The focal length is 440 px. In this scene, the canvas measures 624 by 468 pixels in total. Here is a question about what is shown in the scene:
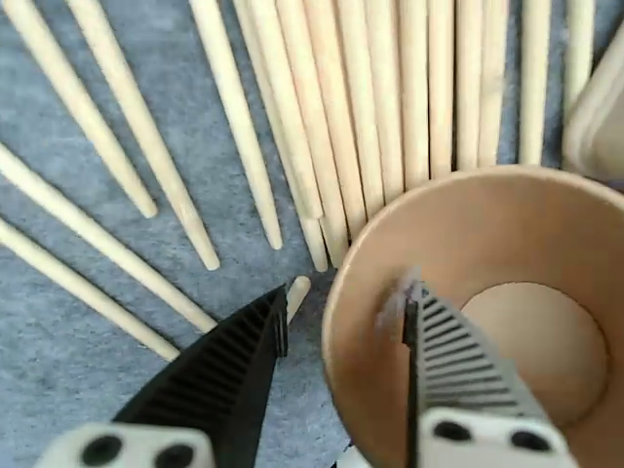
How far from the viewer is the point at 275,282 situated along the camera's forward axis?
15.2 cm

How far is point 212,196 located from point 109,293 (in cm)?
5.3

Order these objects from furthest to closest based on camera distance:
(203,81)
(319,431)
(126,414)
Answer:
(319,431), (203,81), (126,414)

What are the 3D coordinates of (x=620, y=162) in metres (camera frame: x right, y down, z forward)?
(0.080, -0.019, 0.114)

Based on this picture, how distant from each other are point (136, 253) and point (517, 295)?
12.5 cm

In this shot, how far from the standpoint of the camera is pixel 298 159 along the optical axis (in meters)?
0.112

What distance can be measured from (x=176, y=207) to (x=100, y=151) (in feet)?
0.076

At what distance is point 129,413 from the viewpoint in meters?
0.082

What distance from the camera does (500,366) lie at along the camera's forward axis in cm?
9.2

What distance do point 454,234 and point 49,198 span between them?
11.2 cm

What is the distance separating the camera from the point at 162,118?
108mm

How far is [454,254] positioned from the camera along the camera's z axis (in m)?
0.138

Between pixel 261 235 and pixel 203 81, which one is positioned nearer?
pixel 203 81

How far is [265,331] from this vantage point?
11.3cm

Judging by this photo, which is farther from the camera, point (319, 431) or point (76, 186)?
point (319, 431)

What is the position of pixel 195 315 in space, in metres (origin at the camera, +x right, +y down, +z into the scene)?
(-0.040, 0.028, 0.152)

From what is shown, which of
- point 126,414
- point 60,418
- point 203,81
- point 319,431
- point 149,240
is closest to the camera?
point 126,414

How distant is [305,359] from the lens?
7.33 inches

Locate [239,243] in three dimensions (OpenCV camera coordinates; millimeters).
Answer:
(-23, 3, 138)

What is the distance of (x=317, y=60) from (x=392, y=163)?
3.4cm

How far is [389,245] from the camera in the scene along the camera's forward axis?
4.95 inches

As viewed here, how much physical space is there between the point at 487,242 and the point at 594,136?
39mm

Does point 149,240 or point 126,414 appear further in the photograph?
point 149,240
